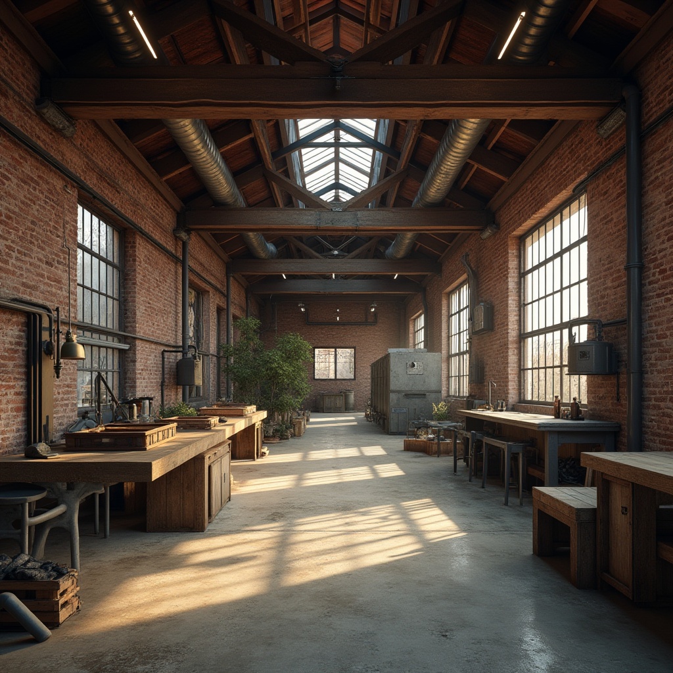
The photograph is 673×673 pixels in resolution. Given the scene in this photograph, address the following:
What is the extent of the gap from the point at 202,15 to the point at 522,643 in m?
6.29

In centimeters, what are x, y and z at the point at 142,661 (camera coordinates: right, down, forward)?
(-95, 160, 289)

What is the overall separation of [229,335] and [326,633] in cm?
1293

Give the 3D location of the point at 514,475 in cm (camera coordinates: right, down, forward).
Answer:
(255, 199, 843)

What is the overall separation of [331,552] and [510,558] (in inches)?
56.1

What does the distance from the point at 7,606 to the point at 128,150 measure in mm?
6407

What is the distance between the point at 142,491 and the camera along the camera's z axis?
20.7 feet

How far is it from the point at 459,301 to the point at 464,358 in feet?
4.96

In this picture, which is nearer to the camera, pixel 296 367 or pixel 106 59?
pixel 106 59

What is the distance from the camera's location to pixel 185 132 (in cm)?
743

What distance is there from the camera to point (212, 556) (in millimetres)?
4660

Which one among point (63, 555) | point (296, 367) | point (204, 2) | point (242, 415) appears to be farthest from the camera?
point (296, 367)

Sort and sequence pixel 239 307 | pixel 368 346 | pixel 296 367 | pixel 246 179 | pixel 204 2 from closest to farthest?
pixel 204 2
pixel 246 179
pixel 296 367
pixel 239 307
pixel 368 346

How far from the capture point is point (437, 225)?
10.9 metres

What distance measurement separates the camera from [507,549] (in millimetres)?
4895

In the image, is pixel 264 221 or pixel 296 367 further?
pixel 296 367

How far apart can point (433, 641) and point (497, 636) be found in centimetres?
36

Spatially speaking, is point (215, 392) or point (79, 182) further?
point (215, 392)

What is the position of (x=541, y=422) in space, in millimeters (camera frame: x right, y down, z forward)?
(2171, 909, 6234)

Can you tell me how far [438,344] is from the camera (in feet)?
53.8

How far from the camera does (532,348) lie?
9.38 metres

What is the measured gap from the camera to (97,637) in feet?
10.4

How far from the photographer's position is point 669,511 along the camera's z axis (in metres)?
3.79
